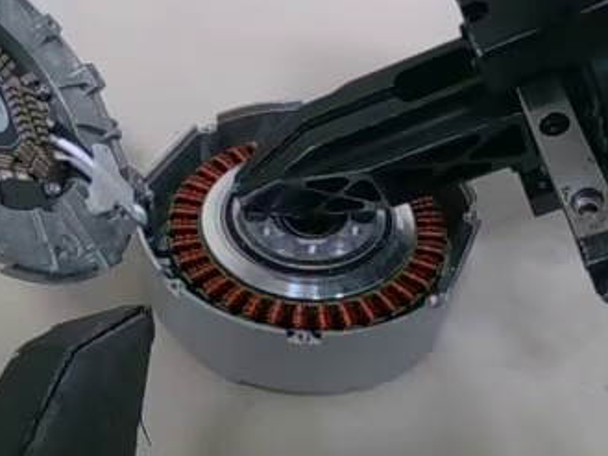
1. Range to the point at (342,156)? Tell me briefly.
The depth is 162 mm.
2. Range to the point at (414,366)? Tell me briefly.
The depth is 189 mm.
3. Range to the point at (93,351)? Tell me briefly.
The depth is 82 mm.
